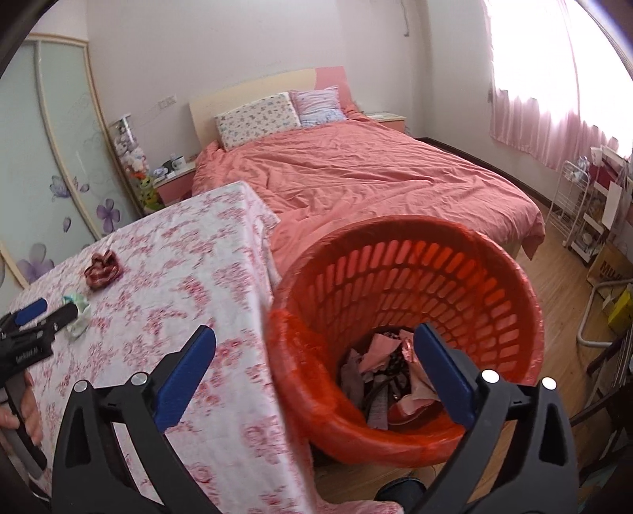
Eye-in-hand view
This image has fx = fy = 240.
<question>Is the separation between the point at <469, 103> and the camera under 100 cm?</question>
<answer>no</answer>
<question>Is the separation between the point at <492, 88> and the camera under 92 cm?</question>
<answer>no</answer>
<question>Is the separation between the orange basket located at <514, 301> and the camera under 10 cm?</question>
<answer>no</answer>
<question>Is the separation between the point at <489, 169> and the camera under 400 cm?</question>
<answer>yes</answer>
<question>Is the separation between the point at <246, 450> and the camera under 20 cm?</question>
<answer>yes</answer>
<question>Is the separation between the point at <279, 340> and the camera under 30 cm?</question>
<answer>yes</answer>
